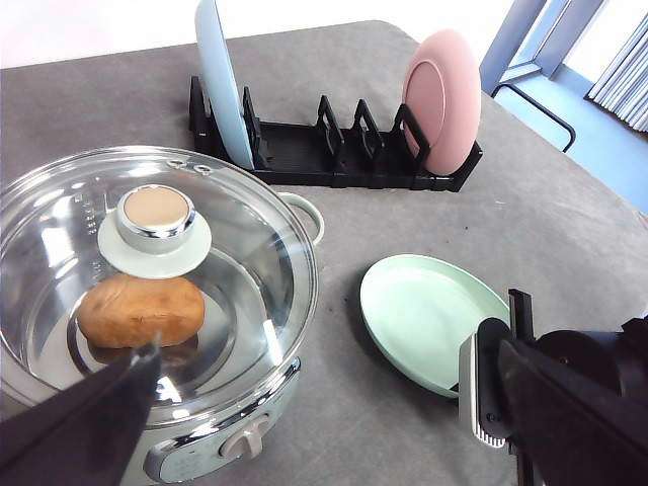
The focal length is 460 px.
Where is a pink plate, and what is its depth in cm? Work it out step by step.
Position in the image: (441, 88)
Edge pixels: (441, 30), (441, 174)
Size in the image = 174 - 30 = 144 px
True size ≈ 19.3 cm
Distance from the camera = focal length · true size / size in the image = 460 · 19.3 / 144 = 61.7 cm
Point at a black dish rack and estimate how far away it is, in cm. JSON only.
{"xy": [320, 154], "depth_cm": 69.2}
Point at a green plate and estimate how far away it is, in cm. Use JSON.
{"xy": [423, 304], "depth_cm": 56.3}
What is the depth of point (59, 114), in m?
0.60
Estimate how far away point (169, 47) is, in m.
0.78
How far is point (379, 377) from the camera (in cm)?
48.6
